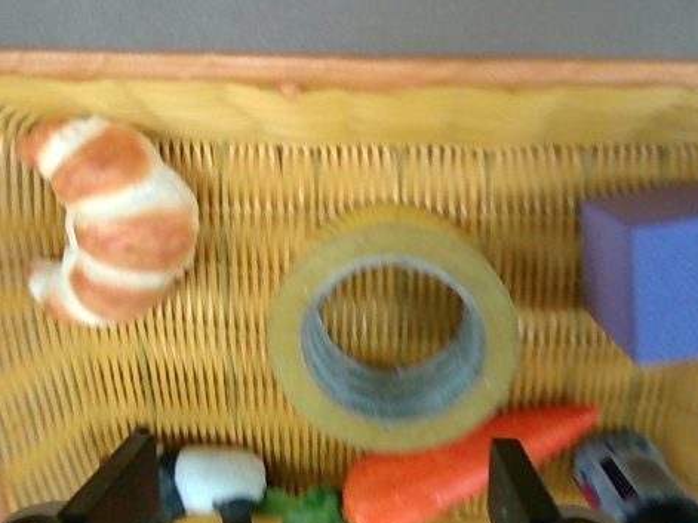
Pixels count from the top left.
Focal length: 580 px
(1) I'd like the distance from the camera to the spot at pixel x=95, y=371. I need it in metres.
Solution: 0.320 meters
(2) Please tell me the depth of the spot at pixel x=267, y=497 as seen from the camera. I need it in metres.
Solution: 0.314 meters
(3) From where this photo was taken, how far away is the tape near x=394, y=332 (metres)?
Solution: 0.308 meters
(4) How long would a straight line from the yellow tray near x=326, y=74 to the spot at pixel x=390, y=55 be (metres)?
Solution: 0.066 meters
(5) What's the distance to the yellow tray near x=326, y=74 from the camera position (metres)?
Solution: 0.216 meters
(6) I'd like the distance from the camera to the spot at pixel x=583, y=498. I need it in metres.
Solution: 0.322 meters
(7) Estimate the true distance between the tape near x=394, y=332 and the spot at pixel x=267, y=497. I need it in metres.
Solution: 0.114 meters
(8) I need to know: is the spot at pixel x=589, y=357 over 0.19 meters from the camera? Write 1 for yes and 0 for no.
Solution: 1
